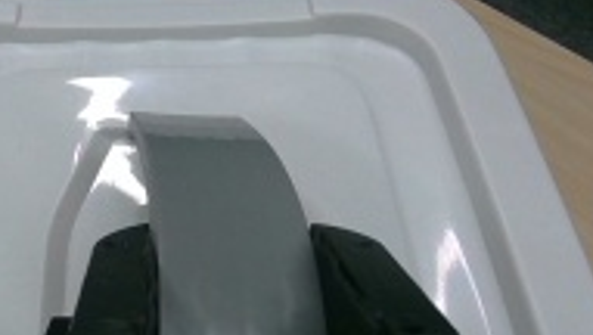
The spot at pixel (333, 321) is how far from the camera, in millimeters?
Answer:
The depth is 89 mm.
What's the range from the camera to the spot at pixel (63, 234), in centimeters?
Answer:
About 18.1 cm from the camera.
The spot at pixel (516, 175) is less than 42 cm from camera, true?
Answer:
yes
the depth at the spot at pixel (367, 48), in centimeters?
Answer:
Depth: 23.8 cm.
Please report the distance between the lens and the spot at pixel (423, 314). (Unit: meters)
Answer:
Its depth is about 0.082 m.
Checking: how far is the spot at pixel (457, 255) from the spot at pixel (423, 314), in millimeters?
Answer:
I get 116 mm.
